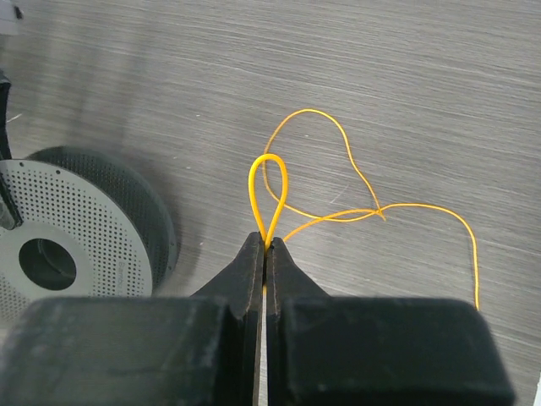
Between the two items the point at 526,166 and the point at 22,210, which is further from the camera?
the point at 526,166

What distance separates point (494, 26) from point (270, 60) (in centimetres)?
24.9

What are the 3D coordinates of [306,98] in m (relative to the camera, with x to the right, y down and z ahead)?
(0.040, -0.120, 0.382)

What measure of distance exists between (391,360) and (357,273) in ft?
1.122

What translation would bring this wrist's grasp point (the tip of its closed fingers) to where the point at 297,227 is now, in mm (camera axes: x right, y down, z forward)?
(32, 10, 221)

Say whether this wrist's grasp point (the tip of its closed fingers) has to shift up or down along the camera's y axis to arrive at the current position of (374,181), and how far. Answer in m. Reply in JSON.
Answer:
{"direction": "up", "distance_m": 0.041}

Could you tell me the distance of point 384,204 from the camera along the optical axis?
14.17 inches

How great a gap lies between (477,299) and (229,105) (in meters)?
0.344

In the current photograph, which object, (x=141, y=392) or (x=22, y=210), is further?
(x=22, y=210)

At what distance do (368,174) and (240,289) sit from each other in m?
0.307

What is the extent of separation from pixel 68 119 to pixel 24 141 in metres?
0.067

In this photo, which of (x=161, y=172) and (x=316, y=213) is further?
(x=161, y=172)

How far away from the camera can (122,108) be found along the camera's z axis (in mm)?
413

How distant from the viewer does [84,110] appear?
42.0 centimetres

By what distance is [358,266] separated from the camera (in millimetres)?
358

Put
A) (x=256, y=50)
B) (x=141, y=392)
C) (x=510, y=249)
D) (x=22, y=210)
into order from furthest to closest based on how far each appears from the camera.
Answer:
1. (x=256, y=50)
2. (x=510, y=249)
3. (x=22, y=210)
4. (x=141, y=392)

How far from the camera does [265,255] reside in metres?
0.120

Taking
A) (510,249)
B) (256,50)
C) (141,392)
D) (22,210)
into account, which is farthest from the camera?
(256,50)

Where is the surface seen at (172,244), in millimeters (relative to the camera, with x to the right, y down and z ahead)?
(-110, 46, 365)

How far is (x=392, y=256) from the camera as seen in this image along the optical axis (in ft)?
1.162

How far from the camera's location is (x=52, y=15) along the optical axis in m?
0.438

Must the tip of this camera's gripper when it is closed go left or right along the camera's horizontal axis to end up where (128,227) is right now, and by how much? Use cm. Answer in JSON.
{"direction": "left", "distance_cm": 12.9}

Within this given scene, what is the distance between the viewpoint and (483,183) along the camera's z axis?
0.348 metres

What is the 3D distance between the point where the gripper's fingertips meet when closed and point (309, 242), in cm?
22.4

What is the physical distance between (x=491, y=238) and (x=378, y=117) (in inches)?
6.90

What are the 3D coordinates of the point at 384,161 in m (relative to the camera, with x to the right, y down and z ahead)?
(0.124, -0.045, 0.364)

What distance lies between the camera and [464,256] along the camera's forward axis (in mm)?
344
